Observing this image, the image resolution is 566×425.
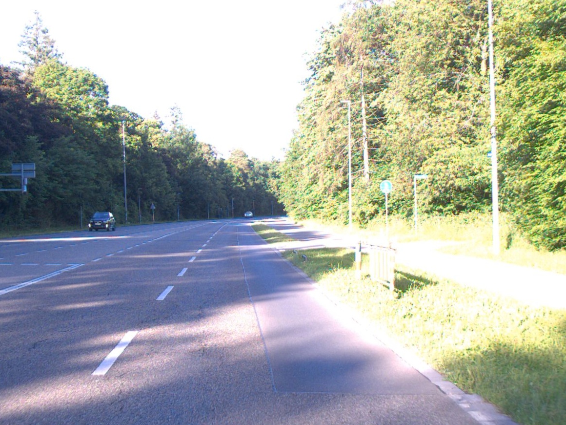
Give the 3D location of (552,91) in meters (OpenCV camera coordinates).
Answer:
(6.79, -2.90, 20.25)

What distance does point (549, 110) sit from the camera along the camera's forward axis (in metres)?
22.2

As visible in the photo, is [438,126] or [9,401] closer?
[9,401]

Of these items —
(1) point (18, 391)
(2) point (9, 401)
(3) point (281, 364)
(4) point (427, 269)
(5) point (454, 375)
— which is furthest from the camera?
(4) point (427, 269)

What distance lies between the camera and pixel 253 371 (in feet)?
26.2

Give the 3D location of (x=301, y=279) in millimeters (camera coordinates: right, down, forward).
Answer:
(458, 1604, 19951)

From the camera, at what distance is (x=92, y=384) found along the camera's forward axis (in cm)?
724

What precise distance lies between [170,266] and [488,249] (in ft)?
34.3

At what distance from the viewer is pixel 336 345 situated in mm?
9751

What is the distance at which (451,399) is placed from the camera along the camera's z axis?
6986mm

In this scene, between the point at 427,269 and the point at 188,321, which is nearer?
the point at 188,321

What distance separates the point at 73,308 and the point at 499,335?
674 centimetres

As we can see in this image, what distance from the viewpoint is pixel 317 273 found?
20.5 metres

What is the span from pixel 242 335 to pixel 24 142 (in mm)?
65536

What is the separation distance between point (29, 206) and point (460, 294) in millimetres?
62501

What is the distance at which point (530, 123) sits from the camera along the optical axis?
23.0 m

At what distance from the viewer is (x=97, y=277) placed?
19587mm

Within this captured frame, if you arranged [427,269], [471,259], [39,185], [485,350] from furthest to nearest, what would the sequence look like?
[39,185] → [471,259] → [427,269] → [485,350]

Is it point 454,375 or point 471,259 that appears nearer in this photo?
point 454,375

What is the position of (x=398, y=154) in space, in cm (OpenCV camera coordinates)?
(765, -366, 5293)

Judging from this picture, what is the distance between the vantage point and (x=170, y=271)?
2181 cm

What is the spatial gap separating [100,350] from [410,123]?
3640 centimetres

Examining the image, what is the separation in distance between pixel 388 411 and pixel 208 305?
308 inches
